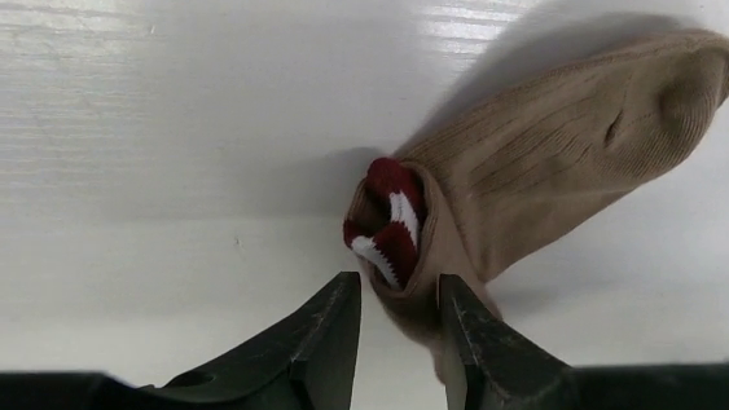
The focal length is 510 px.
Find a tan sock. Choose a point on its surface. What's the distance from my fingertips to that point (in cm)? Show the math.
Where the fingertips would meet: pixel (398, 282), depth ≈ 14.9 cm
Tan sock: pixel (565, 142), depth ≈ 16.3 cm
Forward = object depth - fingertip depth = 16.3 - 14.9 = 1.4 cm
Right of the fingertips ≈ 5.3 cm
Down from the fingertips ≈ -4.3 cm
Straight-line distance = √(forward² + right² + down²) = √(1.4² + 5.3² + (-4.3)²) = 7.0 cm
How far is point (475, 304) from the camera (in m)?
0.13
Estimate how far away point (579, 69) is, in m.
0.15
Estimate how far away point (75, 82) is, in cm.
11.7
